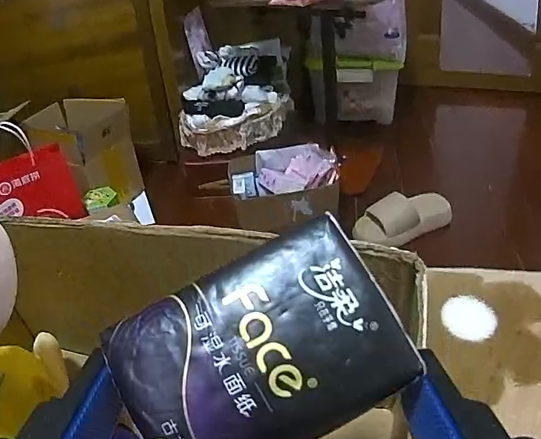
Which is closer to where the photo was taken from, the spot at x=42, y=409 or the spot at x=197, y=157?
spot at x=42, y=409
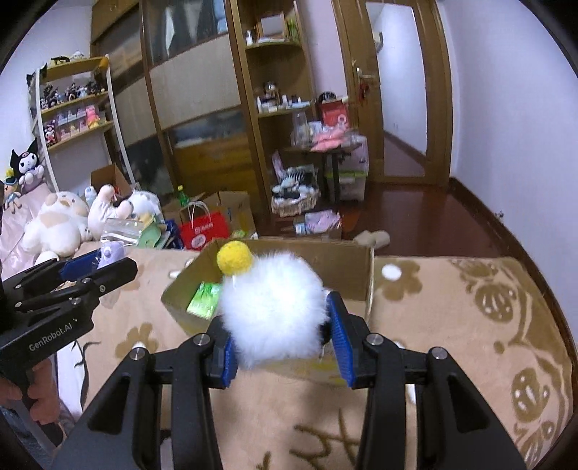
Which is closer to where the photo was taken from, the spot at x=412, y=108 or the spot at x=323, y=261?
spot at x=323, y=261
